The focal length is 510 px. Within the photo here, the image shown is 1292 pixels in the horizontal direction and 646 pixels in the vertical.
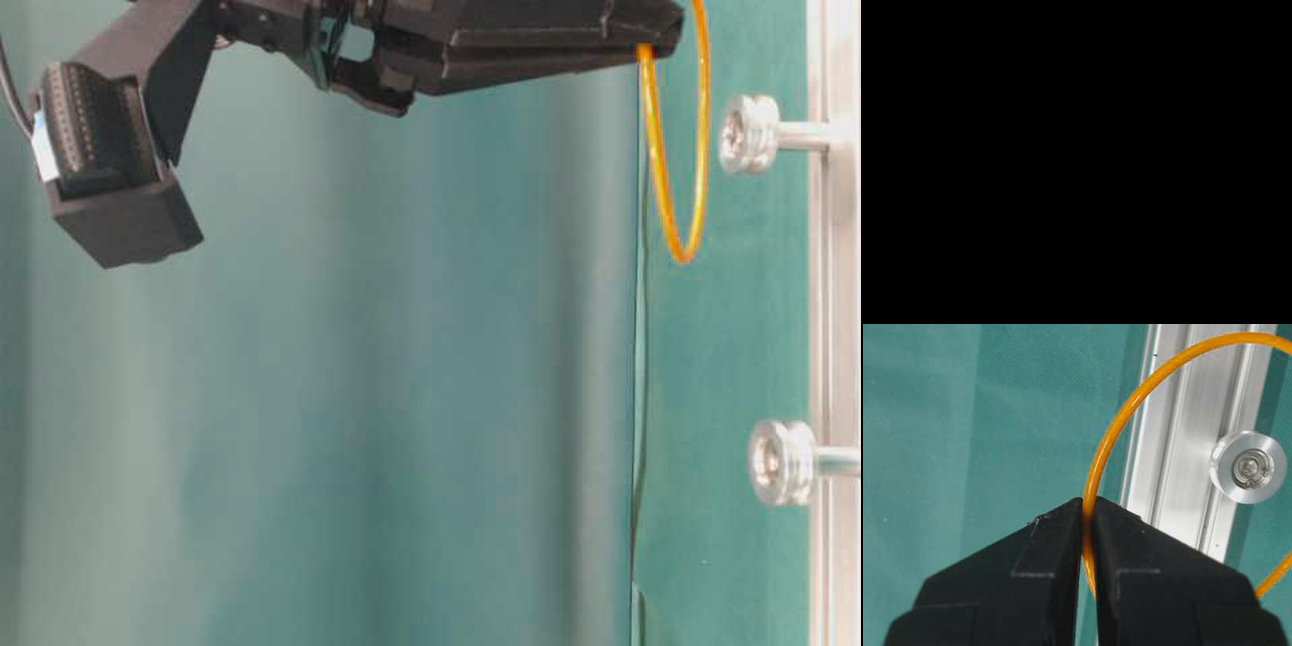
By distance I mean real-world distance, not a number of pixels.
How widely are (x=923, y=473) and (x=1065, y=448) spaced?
80 mm

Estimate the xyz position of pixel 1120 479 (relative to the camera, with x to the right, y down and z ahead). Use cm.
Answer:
(2.5, -0.3, 28.8)

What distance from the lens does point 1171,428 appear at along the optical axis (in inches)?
10.01

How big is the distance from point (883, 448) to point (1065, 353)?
0.364 ft

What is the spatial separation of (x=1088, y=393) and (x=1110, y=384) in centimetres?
1.3

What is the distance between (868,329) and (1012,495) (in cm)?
11.3

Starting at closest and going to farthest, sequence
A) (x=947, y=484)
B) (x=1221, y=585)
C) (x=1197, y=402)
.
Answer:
(x=1221, y=585), (x=1197, y=402), (x=947, y=484)

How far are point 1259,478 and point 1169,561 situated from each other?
0.493ft

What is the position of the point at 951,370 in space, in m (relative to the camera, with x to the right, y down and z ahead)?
(-0.066, -0.060, 0.266)

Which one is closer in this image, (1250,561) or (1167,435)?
(1167,435)

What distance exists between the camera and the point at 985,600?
76mm

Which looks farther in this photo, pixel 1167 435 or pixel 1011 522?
pixel 1011 522

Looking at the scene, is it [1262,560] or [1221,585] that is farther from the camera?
[1262,560]

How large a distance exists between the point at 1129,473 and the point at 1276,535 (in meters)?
0.107

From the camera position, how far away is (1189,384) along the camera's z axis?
0.248 metres

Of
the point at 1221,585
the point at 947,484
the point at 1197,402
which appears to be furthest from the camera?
the point at 947,484

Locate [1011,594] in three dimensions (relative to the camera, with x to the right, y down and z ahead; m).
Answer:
(-0.010, 0.017, 0.077)

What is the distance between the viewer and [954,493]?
28.6cm

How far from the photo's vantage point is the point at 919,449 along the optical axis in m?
0.277

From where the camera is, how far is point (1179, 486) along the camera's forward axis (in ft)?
0.865

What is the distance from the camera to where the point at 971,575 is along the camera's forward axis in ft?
0.280

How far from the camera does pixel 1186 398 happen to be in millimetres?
250

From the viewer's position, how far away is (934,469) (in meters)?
0.281
